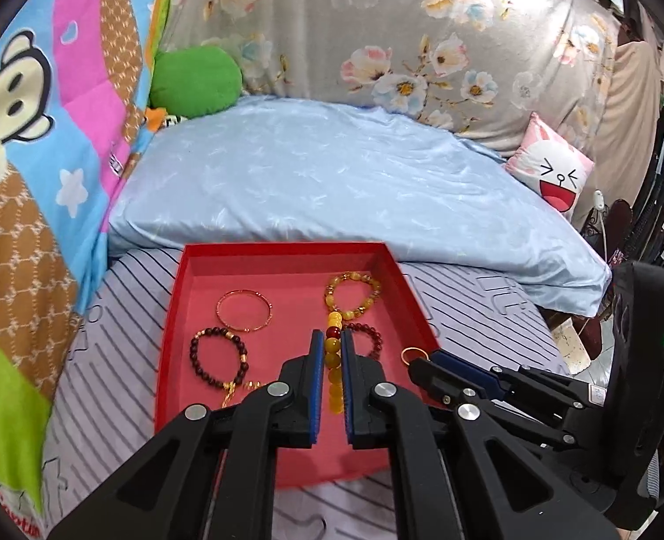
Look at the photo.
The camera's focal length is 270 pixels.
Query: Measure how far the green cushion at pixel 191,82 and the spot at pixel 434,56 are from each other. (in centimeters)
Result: roughly 85.6 centimeters
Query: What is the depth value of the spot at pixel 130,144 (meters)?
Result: roughly 0.349 meters
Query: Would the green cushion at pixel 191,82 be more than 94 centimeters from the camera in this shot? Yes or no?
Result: no
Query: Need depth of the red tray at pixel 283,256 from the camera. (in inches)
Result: roughly 12.1 inches
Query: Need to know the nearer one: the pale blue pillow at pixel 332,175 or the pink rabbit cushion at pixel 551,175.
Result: the pale blue pillow
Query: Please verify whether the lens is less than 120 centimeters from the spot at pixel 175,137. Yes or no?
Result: yes
